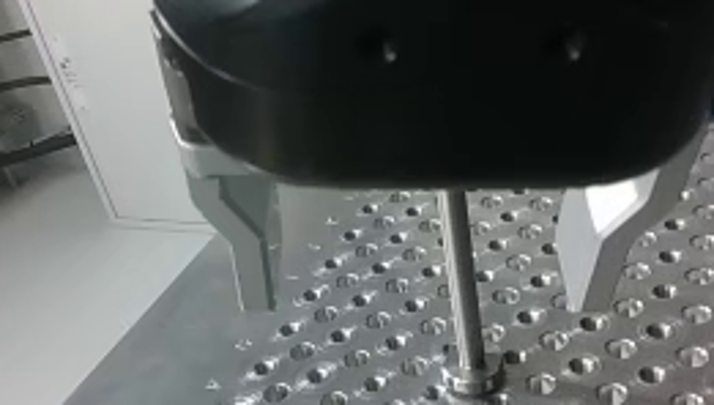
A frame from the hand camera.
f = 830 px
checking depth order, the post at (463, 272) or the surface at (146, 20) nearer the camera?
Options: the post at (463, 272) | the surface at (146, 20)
the post at (463, 272)

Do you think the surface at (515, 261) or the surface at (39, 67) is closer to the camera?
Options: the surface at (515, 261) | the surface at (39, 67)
the surface at (515, 261)

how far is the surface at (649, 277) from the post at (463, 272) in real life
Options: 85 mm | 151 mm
85 mm

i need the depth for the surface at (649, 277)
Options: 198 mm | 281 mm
281 mm

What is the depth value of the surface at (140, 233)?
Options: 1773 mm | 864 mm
1773 mm

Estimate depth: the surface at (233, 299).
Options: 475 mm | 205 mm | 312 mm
312 mm

